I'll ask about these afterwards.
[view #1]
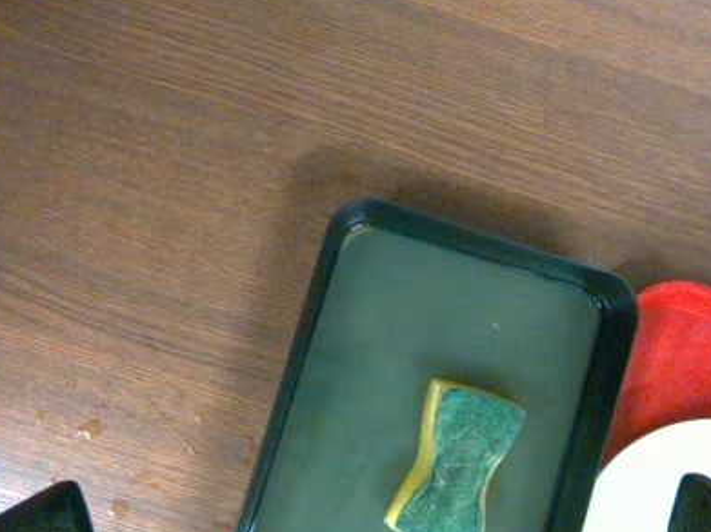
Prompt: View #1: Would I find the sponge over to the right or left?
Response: Right

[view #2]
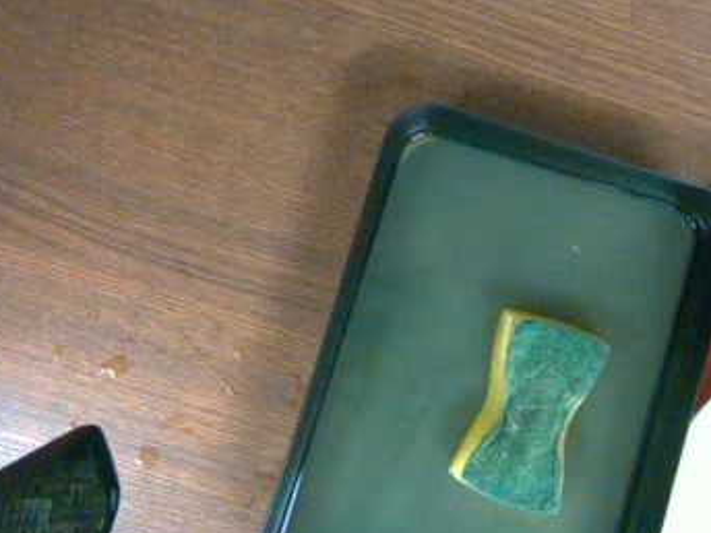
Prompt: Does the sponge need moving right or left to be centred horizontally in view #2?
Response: Left

